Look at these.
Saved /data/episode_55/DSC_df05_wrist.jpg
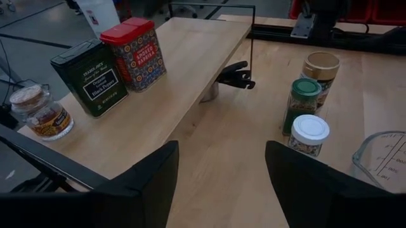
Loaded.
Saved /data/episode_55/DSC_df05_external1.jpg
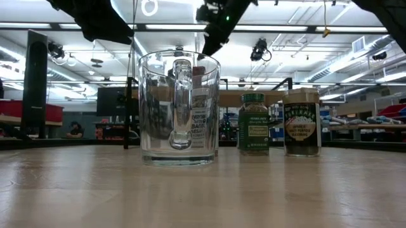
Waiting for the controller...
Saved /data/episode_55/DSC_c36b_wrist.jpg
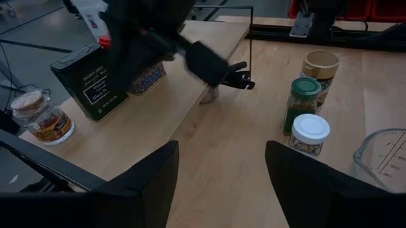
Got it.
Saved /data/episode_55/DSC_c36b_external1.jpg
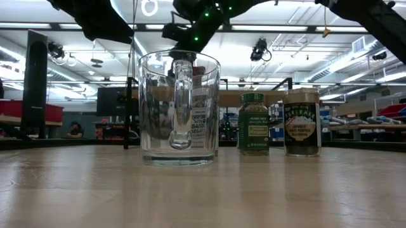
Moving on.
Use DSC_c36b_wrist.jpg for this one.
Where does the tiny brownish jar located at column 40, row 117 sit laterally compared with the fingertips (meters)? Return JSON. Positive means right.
{"right_m": -0.197}

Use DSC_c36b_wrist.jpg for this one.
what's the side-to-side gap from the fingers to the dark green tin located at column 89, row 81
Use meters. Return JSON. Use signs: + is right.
{"right_m": -0.147}

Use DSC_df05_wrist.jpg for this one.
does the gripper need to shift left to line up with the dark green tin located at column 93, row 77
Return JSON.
{"value": true}

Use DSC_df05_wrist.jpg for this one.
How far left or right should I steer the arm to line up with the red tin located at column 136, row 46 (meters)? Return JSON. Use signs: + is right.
{"right_m": -0.099}

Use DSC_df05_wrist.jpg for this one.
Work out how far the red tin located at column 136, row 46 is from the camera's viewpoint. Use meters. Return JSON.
{"value_m": 0.265}

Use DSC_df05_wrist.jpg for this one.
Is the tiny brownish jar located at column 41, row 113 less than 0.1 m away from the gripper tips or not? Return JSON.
{"value": false}

